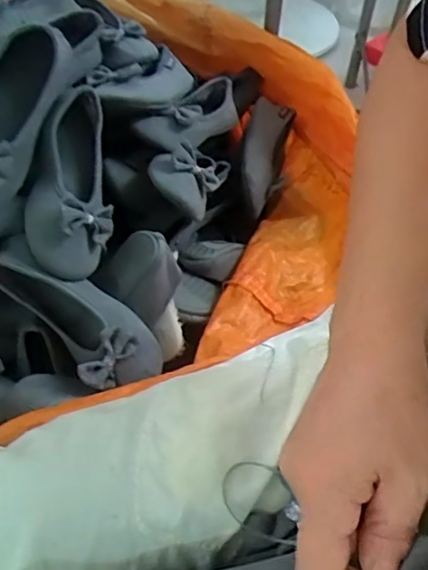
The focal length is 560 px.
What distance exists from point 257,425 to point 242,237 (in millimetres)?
661

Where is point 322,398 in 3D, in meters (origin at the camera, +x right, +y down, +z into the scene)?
(0.055, 0.057, 0.280)

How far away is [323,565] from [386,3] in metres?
1.189

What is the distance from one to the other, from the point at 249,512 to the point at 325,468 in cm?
10.2

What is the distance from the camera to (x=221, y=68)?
1157 mm

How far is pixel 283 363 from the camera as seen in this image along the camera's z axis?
1.308ft

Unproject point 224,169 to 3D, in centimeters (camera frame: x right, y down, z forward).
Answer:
(1.8, -19.0, 92.2)

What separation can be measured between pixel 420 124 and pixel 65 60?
1.686 feet

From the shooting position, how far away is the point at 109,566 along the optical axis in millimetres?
316

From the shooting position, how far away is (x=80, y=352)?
644 millimetres

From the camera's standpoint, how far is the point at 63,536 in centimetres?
31.1

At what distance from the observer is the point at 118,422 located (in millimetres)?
358

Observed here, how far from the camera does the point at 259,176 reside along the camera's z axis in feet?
2.903

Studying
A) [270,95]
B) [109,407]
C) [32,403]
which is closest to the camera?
[109,407]

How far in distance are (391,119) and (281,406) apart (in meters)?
0.186

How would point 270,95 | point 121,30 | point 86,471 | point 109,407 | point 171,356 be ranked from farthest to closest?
point 270,95, point 121,30, point 171,356, point 109,407, point 86,471

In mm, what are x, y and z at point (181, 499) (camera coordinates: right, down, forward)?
(-19, 124, 322)

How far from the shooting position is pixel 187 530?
0.321 meters

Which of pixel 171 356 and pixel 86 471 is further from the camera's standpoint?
pixel 171 356

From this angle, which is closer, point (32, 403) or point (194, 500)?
point (194, 500)

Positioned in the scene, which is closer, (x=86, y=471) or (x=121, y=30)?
(x=86, y=471)

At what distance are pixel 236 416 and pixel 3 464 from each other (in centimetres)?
14.4

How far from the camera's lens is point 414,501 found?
0.258m
